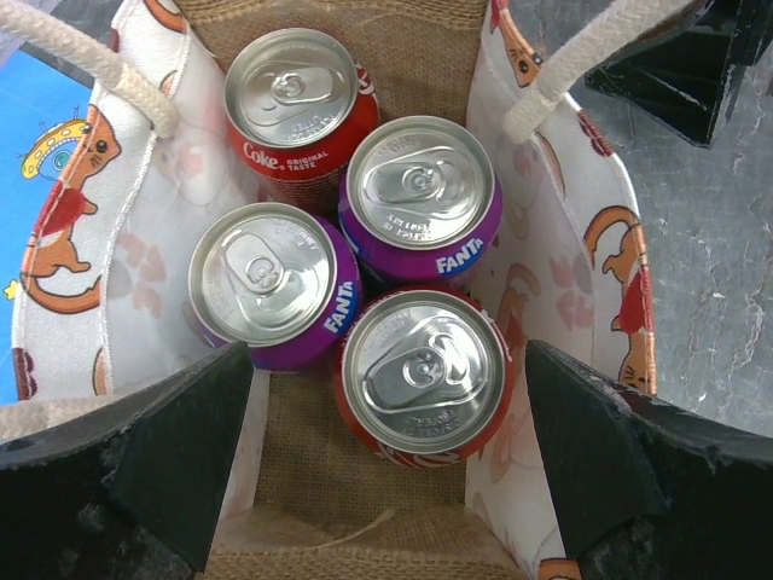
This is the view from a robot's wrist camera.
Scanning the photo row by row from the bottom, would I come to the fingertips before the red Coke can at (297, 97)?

Yes.

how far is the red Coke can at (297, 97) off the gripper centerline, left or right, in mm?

34mm to the left.

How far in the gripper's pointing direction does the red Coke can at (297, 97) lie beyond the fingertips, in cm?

9.5cm.

